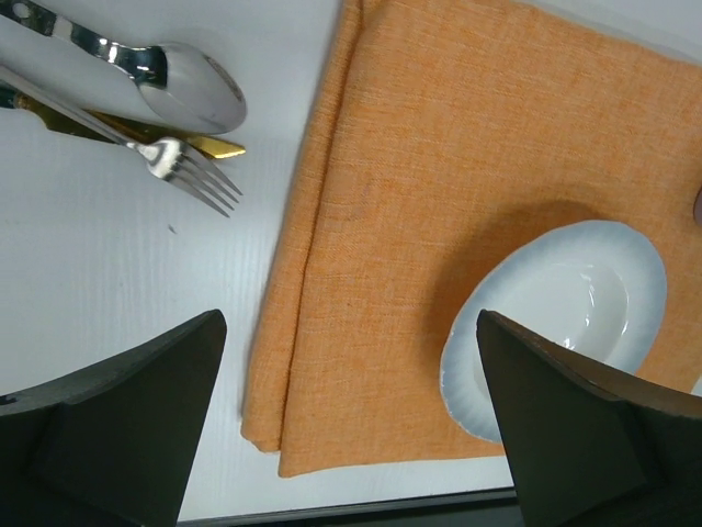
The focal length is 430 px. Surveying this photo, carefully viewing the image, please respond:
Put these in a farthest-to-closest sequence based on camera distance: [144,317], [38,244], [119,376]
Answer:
1. [144,317]
2. [38,244]
3. [119,376]

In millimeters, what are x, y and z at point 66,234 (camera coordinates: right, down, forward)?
(-172, -21, 255)

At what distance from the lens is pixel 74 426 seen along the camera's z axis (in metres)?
0.071

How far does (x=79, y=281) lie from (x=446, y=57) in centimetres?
26.5

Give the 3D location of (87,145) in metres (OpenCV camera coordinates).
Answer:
(-0.150, -0.070, 0.240)

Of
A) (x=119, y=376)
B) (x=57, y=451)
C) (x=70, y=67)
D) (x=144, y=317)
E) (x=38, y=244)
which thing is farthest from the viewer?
(x=144, y=317)

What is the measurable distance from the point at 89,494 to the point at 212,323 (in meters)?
0.066

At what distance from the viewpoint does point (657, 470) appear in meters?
0.061

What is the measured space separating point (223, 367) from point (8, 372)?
0.136 meters

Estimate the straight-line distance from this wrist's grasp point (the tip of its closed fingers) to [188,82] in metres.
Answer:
0.159

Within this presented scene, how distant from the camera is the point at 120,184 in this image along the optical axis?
0.828 ft

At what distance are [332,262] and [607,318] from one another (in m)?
0.252

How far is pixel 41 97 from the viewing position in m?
0.218

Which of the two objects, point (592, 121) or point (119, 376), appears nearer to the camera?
point (119, 376)

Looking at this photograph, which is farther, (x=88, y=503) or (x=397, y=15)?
(x=397, y=15)

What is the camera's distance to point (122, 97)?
0.771ft

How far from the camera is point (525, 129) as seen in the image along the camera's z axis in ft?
0.970

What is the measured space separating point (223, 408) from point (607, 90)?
36.5 cm

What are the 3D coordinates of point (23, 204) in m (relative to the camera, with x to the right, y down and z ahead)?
(-0.189, -0.037, 0.243)

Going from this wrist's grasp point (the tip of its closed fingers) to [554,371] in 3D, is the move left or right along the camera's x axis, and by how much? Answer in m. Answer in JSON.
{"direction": "right", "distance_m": 0.045}

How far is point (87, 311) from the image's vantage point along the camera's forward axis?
27.7cm

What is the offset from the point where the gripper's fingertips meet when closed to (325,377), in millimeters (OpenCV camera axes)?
(-20, 64, 179)

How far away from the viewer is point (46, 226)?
251 millimetres

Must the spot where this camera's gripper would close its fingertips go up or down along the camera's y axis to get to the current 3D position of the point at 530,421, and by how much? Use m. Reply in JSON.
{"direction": "down", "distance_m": 0.020}

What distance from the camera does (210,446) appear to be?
0.347 m

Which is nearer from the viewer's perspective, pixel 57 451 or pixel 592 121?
pixel 57 451

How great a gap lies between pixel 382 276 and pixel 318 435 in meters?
0.141
